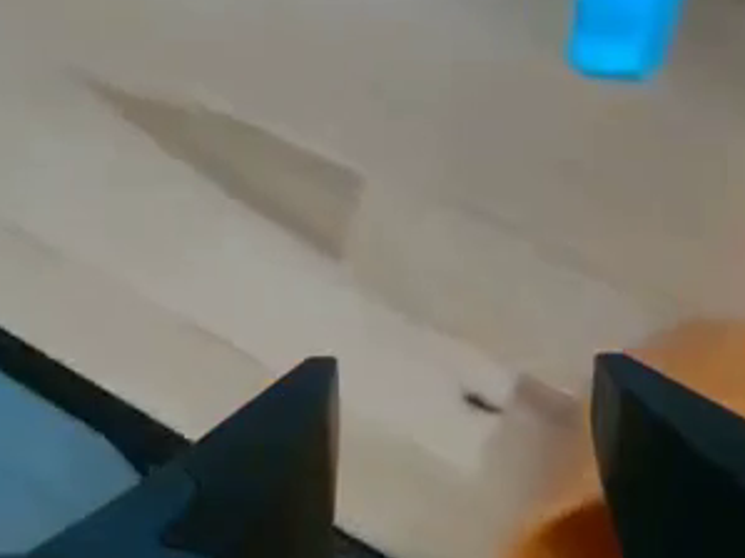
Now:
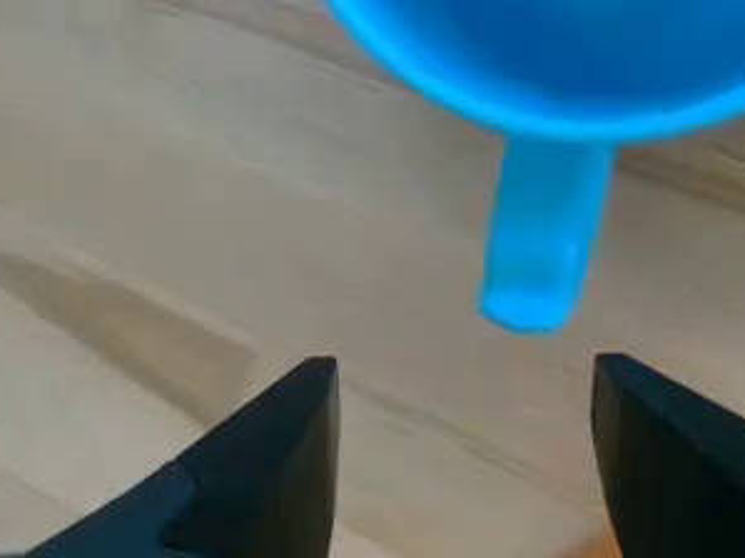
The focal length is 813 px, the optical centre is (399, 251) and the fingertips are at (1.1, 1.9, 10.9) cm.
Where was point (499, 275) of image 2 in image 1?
[588, 27]
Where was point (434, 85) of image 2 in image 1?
out of view
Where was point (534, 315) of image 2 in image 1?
[618, 61]
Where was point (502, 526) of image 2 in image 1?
[582, 328]
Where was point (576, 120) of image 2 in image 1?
out of view
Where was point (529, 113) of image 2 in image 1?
out of view
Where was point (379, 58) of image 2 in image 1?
out of view
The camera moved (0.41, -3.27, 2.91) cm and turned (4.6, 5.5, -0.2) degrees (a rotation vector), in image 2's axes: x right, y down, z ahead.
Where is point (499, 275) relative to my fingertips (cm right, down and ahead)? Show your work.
In image 1: (588, 27)
Lens distortion: small
Without the rotation = (588, 27) rotated by (-4.6, -5.5, 0.2) degrees = (505, 100)
Disparity in y = 100 - 275 = -175 px
Pixels from centre = 100 - 251 = -151 px
Depth = (focal length × move down - pixels from centre × move ahead) / disparity = (813 × (-3.27) - (-151) × 2.91) / (-175) = (-2658.51 - (-439.41)) / (-175) = -2219.1 / (-175) = 12.7 cm
Right of the camera = (x - centre x) × depth / focal length = (499 - 399) × 12.7 / 813 = 1.6 cm
Down from the camera = (y - centre y) × depth / focal length = (275 - 251) × 12.7 / 813 = 0.4 cm
Offset = (right, down, depth) - fingertips = (1.6, 0.4, 12.7) - (1.1, 1.9, 10.9) = (0.5, -1.5, 1.8) cm
Between the fingers? no
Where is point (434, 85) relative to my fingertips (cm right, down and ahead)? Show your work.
In image 1: out of view, so can't triangulate
Estimated depth ≈ 10.6 cm
Right of the camera = (x - centre x) × depth / focal length = (434 - 399) × 10.6 / 813 = 0.5 cm
Down from the camera = (y - centre y) × depth / focal length = (85 - 251) × 10.6 / 813 = -2.2 cm
Offset = (right, down, depth) - fingertips = (0.5, -2.2, 10.6) - (1.1, 1.9, 10.9) = (-0.6, -4.1, -0.3) cm
Between the fingers? no
